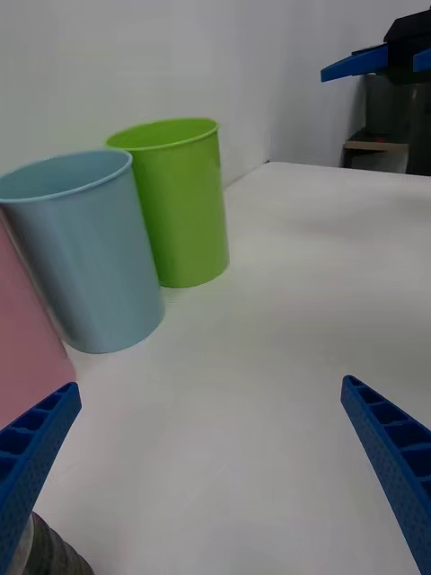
The bottle located at <52, 553> sits 21.9cm from the camera.
Measured point to point, point <80, 56> and the bottle located at <52, 553> are 58.2cm apart.
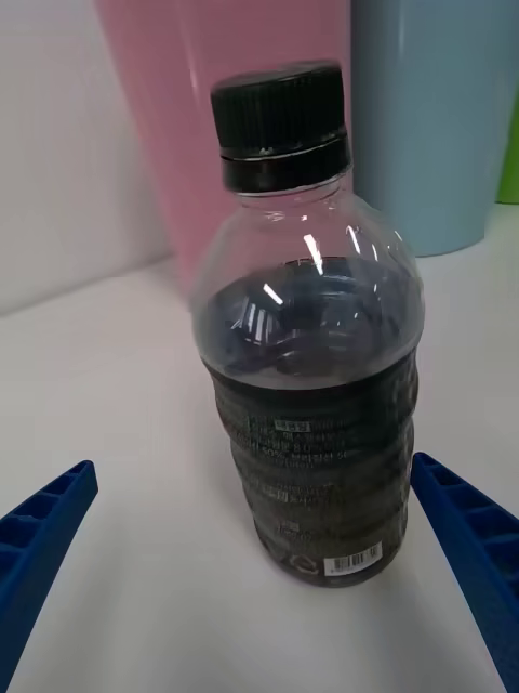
The bottle located at <308, 357> sits 9.9cm from the camera.
Measured point to point, the bottle located at <308, 357> and point <168, 255> are 39.7cm apart.
